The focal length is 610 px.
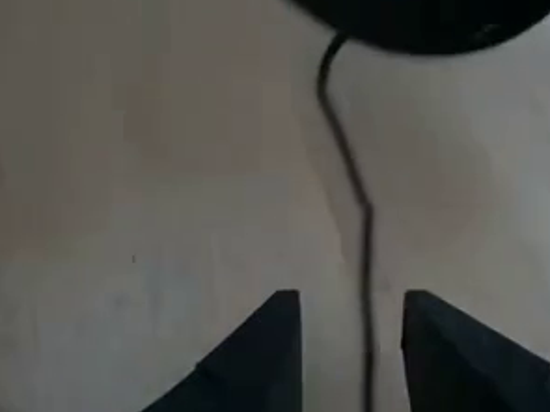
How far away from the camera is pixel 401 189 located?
0.147 metres

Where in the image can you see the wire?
(364, 274)

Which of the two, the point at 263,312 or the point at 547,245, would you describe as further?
the point at 547,245

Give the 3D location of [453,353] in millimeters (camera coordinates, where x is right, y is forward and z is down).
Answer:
(24, 79, 19)

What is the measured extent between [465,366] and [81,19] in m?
0.129

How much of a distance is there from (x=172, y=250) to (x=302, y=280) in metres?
0.030

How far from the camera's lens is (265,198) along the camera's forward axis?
14.3cm

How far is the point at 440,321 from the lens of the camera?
0.091 metres

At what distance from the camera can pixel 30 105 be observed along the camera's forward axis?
0.479 feet

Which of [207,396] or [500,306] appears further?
[500,306]

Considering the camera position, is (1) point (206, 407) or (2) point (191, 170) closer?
(1) point (206, 407)

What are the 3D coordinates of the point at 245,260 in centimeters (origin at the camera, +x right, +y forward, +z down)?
(-0.7, 13.6, 1.2)

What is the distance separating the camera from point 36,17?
0.156m

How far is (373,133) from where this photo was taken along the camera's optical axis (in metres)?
0.153

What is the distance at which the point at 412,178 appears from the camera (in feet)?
0.488

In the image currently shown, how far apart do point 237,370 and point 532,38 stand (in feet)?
0.463

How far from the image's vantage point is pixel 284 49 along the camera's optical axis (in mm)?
160

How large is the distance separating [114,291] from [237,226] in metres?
0.030
